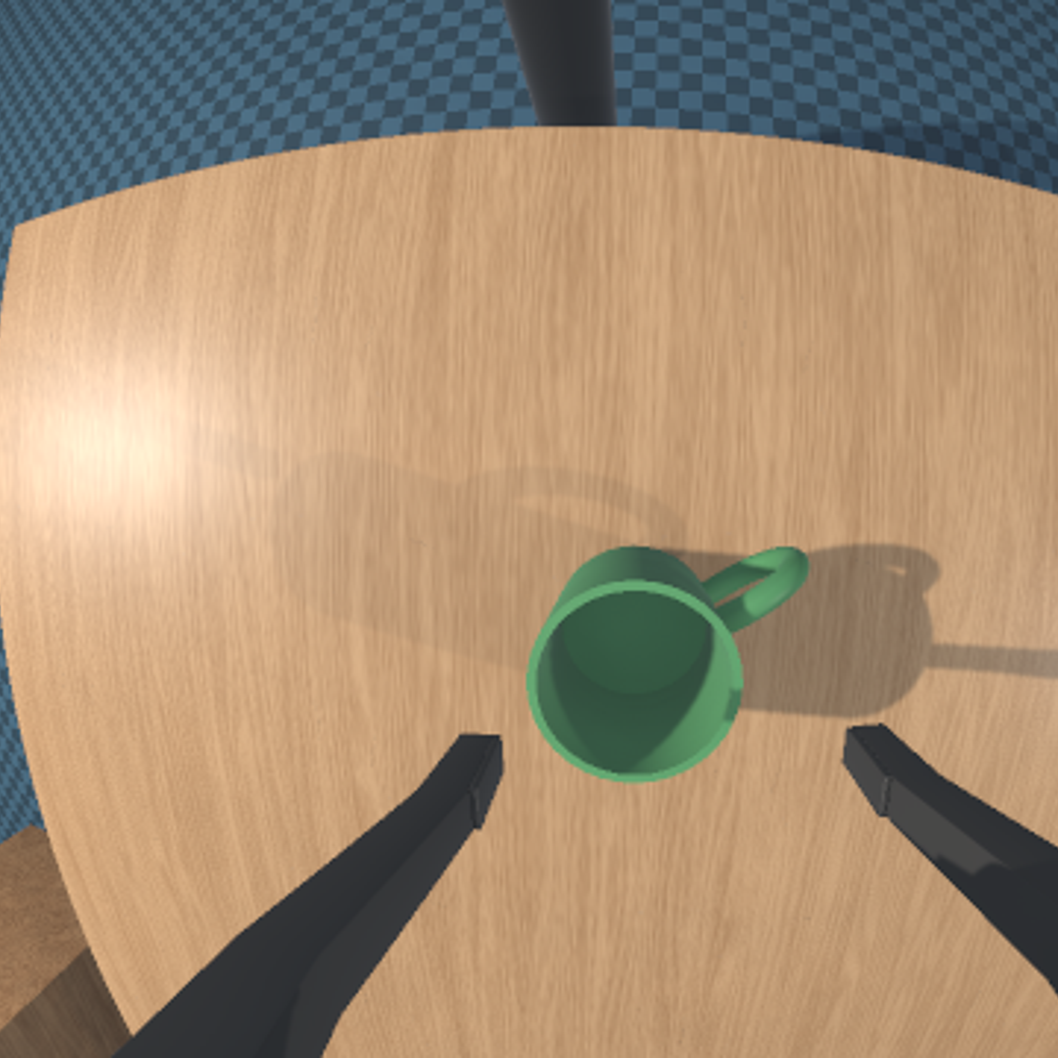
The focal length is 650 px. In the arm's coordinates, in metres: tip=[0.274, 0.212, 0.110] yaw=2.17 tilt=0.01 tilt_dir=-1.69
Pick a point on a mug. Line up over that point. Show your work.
Mug: at (648, 659)
Where the gripper would land: (656, 621)
Gap right in the picture ≈ -0.004 m
Gap up in the picture ≈ -0.017 m
Picture right, in the arm's axes = (cos(yaw), sin(yaw)) = (cos(2.17), sin(2.17)) = (-0.564, 0.826)
Picture up, in the arm's axes = (-sin(yaw), cos(yaw)) = (-0.826, -0.564)
Move = gap right · picture right + gap up · picture up = -0.004 · (-0.564, 0.826) + (-0.017) · (-0.826, -0.564) = (0.016, 0.006) m
New position = tip + move = (0.274, 0.212) + (0.016, 0.006) = (0.290, 0.218) m
Length of the move = √(0.016² + 0.006²) = 0.017 m
Already lined up (within 0.02 m)? 0.017 < 0.02, so yes
